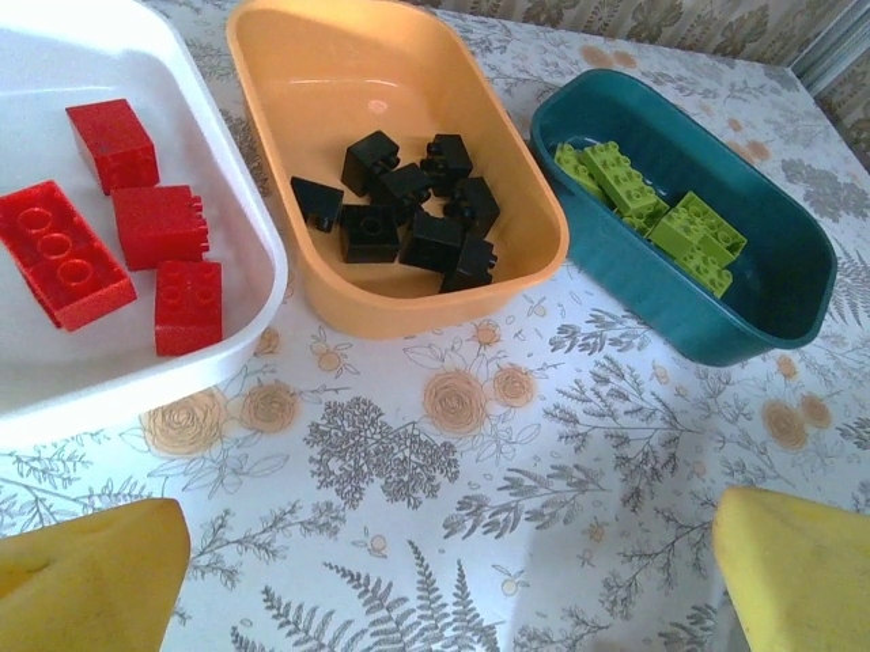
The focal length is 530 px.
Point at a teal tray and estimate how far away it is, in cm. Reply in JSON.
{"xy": [817, 260], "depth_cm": 40.6}
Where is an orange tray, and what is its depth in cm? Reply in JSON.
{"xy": [544, 245], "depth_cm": 32.9}
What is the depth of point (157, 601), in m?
0.086
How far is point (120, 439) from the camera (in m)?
0.252
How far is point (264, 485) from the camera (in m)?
0.263
